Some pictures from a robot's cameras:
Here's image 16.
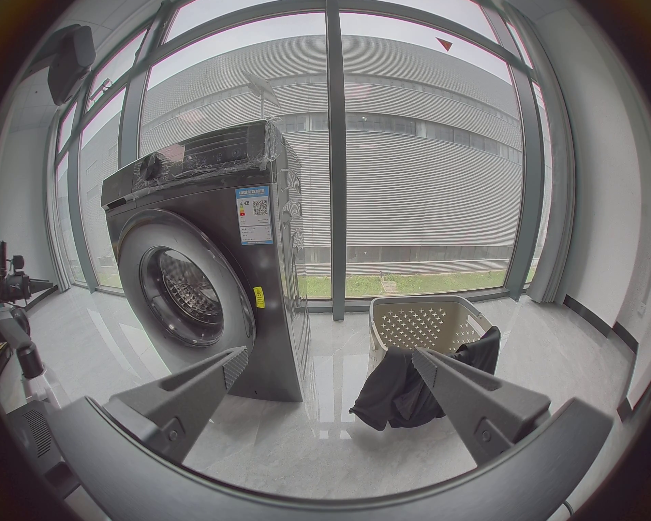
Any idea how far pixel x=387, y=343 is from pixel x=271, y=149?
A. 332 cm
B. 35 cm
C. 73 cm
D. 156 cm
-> C
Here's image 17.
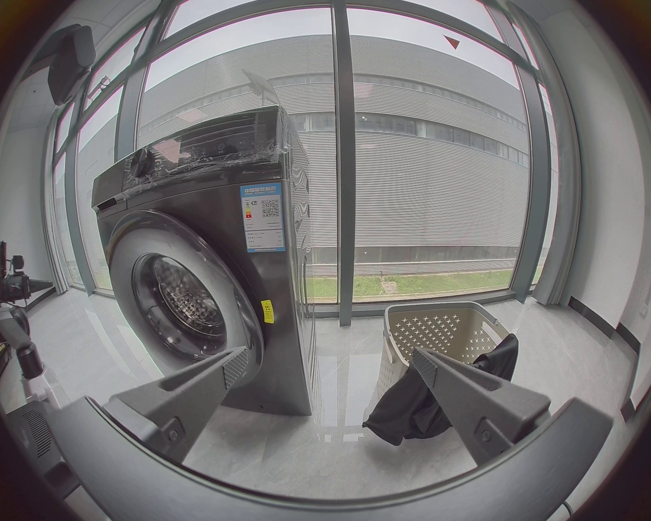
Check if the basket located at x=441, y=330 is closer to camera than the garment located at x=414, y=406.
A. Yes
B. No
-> B
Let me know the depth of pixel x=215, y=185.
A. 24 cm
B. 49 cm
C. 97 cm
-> A
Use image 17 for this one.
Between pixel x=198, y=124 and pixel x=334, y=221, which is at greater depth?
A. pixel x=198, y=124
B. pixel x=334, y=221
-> B
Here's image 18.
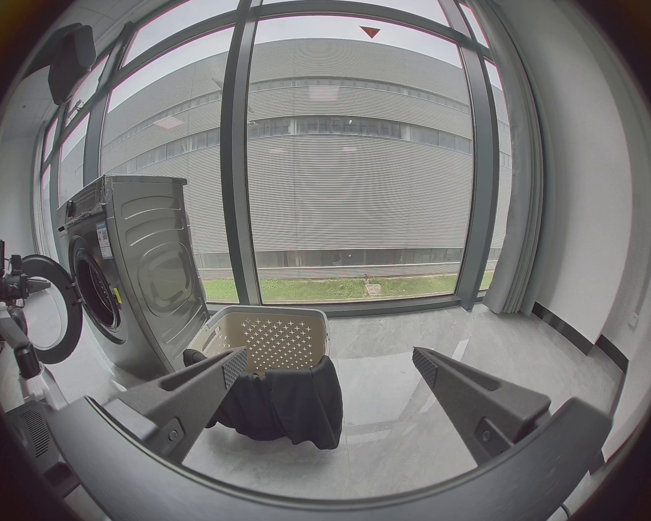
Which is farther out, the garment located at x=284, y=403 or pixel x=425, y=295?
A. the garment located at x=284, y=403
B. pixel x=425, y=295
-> B
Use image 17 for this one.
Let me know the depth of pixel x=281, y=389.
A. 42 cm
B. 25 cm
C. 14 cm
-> A
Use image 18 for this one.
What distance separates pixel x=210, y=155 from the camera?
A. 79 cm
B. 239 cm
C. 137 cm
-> A
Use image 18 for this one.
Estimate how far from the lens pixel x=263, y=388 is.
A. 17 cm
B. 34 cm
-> B
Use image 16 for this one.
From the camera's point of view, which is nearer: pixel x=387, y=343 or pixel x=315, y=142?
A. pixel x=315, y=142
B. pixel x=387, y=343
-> B
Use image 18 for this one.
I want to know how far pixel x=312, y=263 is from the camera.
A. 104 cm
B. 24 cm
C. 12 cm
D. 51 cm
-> A
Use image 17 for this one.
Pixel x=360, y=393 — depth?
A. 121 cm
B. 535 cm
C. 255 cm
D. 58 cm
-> D
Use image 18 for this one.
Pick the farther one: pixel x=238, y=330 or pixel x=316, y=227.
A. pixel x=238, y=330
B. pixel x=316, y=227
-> B
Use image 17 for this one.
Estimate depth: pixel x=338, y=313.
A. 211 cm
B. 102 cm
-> B
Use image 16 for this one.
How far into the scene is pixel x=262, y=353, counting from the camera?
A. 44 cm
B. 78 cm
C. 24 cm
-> A
